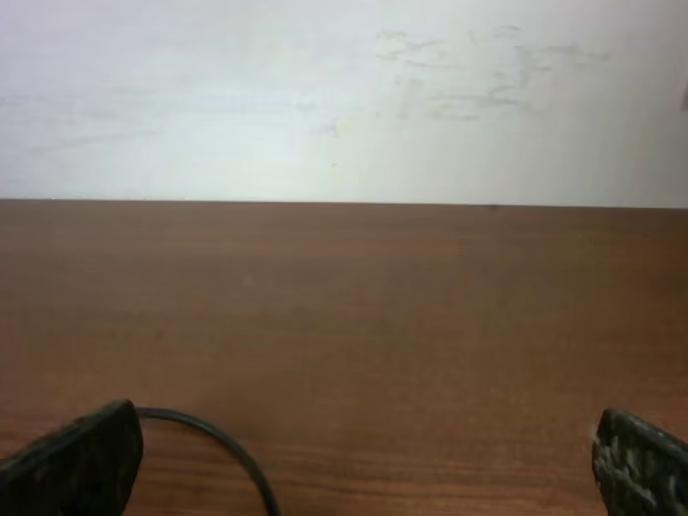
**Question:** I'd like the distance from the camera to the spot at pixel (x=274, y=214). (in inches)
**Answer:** 24.3 inches

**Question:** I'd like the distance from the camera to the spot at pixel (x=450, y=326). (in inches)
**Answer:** 15.7 inches

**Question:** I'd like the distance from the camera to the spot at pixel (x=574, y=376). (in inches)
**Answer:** 13.3 inches

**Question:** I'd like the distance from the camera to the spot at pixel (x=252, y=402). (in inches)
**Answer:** 13.2 inches

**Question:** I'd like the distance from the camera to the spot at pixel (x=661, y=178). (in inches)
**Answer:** 22.5 inches

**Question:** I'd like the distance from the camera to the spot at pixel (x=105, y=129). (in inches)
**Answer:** 24.8 inches

